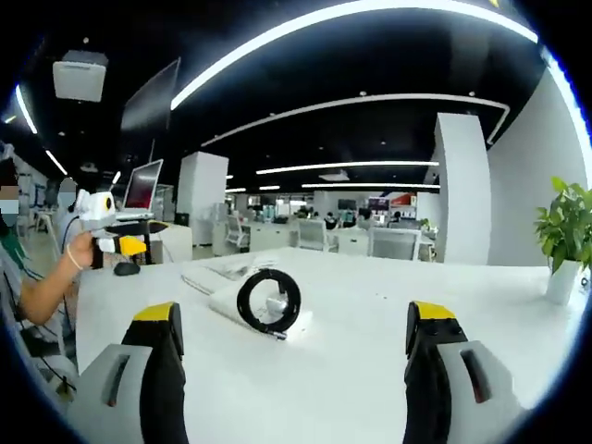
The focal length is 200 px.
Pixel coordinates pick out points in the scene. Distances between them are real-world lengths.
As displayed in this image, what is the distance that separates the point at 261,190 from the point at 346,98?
343.9cm

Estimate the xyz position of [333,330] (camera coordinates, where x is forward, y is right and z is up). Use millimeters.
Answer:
(311, 70, -198)

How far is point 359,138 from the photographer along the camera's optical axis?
3602mm

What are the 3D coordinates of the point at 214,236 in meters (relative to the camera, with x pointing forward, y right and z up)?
(4.020, -1.766, -0.323)

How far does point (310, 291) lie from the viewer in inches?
19.95

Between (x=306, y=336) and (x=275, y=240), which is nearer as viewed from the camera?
(x=306, y=336)

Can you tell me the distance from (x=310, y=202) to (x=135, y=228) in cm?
490.9

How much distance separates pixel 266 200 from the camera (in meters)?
5.361

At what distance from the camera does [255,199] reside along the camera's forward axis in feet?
17.031

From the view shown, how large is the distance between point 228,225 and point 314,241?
6.716 feet

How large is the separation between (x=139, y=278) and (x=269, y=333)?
0.469m

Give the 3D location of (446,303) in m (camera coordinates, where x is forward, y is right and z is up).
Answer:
(0.364, 0.396, -0.216)

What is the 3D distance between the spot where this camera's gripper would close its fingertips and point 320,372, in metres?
0.163

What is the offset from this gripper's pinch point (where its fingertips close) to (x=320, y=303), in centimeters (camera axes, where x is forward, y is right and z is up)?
(30.3, 4.9, -13.9)

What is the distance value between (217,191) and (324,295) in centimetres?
489.3

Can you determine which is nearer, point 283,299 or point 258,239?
point 283,299

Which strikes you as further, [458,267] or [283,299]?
[458,267]

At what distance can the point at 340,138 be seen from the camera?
3.733 metres

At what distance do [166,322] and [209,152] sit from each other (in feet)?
18.727

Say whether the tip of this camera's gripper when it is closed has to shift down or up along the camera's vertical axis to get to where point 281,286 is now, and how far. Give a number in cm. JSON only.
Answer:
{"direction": "down", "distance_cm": 4.3}

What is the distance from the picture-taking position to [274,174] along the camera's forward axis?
5.298 m

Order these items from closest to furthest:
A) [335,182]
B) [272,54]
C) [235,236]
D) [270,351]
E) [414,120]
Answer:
[270,351] < [272,54] < [414,120] < [235,236] < [335,182]

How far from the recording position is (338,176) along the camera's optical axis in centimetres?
486.6

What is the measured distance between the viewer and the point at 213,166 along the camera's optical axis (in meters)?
4.717

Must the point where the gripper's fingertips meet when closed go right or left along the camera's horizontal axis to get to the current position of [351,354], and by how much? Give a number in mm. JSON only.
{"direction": "right", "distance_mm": 73}

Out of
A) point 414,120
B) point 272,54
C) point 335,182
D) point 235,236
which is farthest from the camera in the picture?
point 335,182

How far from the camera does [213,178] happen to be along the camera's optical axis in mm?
4711
